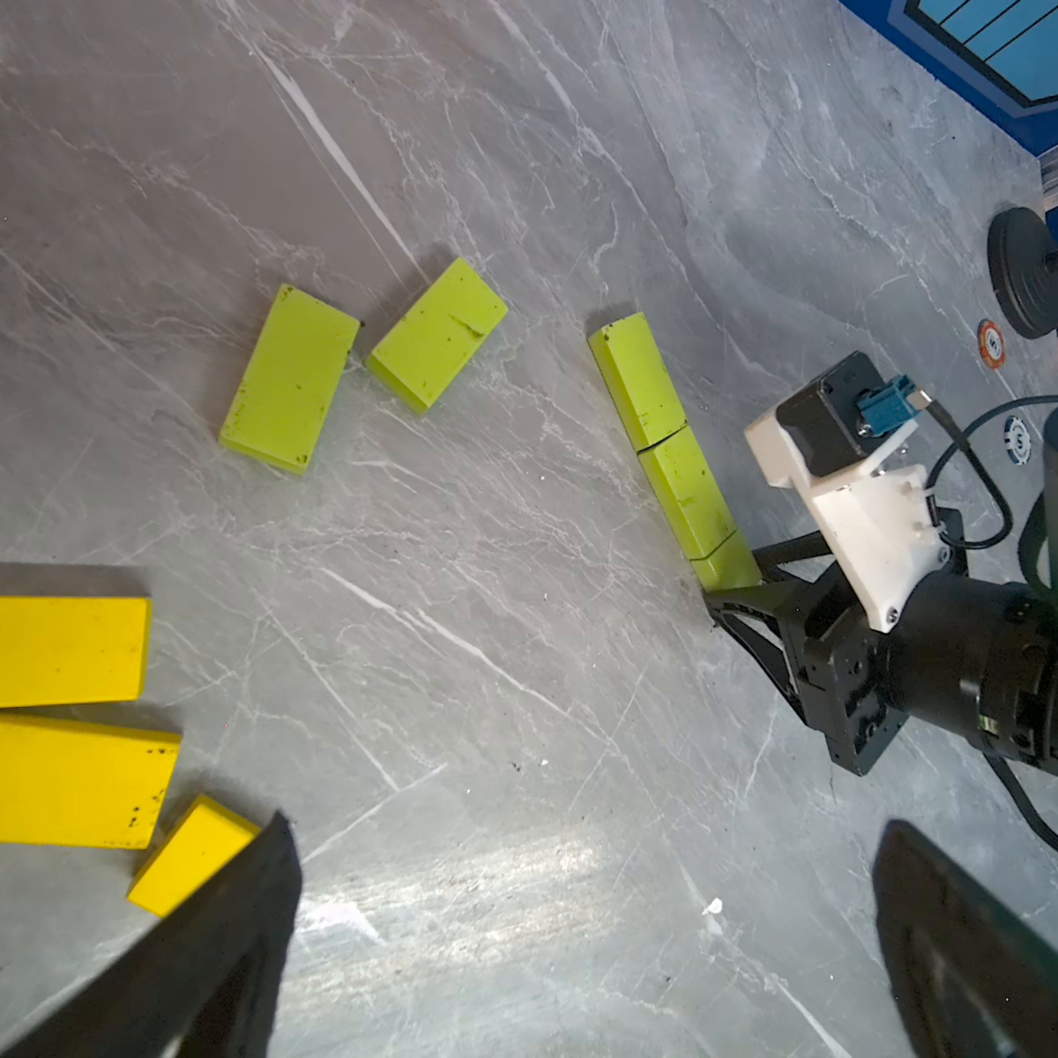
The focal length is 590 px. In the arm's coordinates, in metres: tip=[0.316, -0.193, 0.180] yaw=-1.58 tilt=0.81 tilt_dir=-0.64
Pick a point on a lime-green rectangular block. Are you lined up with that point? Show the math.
Lime-green rectangular block: at (726, 570)
Where the gripper would land, going straight down: (373, 717)
Offset right in the image ~ 0.172 m
Offset up in the image ~ 0.059 m
Image right, in the arm's axes = (cos(yaw), sin(yaw)) = (cos(-1.58), sin(-1.58)) = (-0.009, -1.000)
Image up, in the arm's axes = (-sin(yaw), cos(yaw)) = (1.000, -0.009)
Move = offset right * image right + offset up * image up = 0.172 * (-0.009, -1.000) + 0.059 * (1.000, -0.009) = (0.057, -0.173) m
New position = tip + move = (0.316, -0.193) + (0.057, -0.173) = (0.373, -0.366) m
Distance to move = sqrt(0.057**2 + (-0.173)**2) = 0.182 m
Lined up (within 0.02 m)? 0.182 >= 0.02, so no
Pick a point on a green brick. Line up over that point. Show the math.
Green brick: at (625, 346)
Where the gripper would land, going straight down: (373, 717)
Offset right in the image ~ 0.109 m
Offset up in the image ~ 0.161 m
Image right, in the arm's axes = (cos(yaw), sin(yaw)) = (cos(-1.58), sin(-1.58)) = (-0.009, -1.000)
Image up, in the arm's axes = (-sin(yaw), cos(yaw)) = (1.000, -0.009)
Move = offset right * image right + offset up * image up = 0.109 * (-0.009, -1.000) + 0.161 * (1.000, -0.009) = (0.160, -0.110) m
New position = tip + move = (0.316, -0.193) + (0.160, -0.110) = (0.476, -0.303) m
Distance to move = sqrt(0.160**2 + (-0.110)**2) = 0.194 m
Lined up before moving (within 0.02 m)? 0.194 >= 0.02, so no
